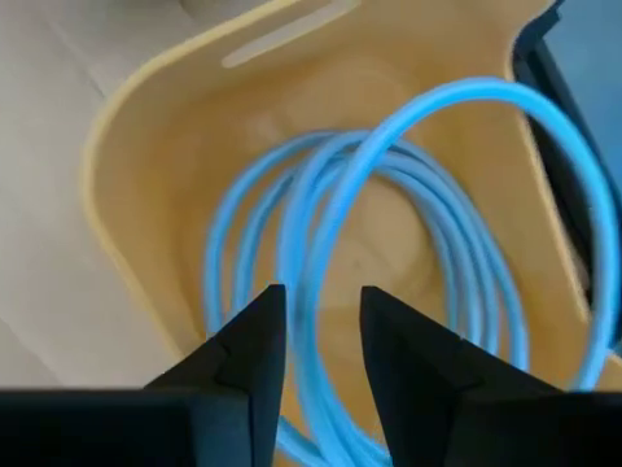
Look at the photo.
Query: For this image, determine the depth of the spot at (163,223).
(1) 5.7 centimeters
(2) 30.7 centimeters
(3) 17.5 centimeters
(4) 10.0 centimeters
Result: 3
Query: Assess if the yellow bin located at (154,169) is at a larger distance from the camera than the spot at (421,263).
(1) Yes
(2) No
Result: 2
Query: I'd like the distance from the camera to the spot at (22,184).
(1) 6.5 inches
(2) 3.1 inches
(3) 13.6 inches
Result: 1
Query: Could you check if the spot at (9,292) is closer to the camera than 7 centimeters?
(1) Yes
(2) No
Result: 2
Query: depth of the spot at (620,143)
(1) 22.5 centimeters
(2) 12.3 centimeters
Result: 1
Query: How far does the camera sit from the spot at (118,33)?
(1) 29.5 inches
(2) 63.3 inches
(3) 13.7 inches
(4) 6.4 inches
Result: 4
